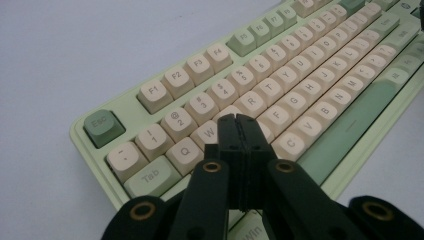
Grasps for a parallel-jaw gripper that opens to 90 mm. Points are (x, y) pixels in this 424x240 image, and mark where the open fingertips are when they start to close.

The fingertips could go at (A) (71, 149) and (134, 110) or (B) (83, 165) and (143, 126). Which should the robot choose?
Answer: A

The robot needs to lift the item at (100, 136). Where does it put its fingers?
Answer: [[73, 147], [132, 112]]

